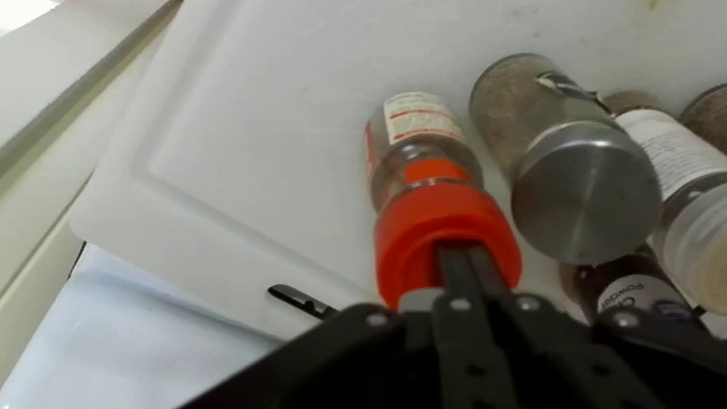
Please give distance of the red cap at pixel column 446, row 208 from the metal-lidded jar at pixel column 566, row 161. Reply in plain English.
Estimated: 41 mm.
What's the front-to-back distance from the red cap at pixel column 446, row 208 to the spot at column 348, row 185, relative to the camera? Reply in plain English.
By about 118 mm.
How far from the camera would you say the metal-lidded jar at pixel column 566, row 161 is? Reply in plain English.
About 179 mm.
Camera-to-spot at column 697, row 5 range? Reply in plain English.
The camera is 251 mm from the spot at column 697, row 5.
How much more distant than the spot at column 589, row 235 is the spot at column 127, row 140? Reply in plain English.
Looks like 85 mm.
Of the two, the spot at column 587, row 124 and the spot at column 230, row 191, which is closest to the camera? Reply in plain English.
Should be the spot at column 587, row 124.
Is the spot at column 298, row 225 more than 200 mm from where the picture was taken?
yes
